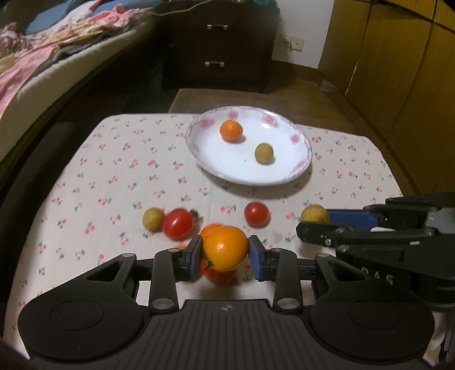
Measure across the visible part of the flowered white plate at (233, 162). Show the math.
Actual span: about 18.2 cm
Edges: (185, 136), (312, 155)
Apparent span = sqrt((312 - 185)^2 + (155 - 136)^2) = 128 px
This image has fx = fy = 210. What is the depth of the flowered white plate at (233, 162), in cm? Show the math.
Depth = focal length * actual span / apparent span = 210 * 18.2 / 128 = 29.9 cm
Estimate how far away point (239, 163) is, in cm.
30.1
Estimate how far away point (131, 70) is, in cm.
58.2
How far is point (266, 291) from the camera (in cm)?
19.6
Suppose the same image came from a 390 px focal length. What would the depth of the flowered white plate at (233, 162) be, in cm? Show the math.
Depth = focal length * actual span / apparent span = 390 * 18.2 / 128 = 55.5 cm
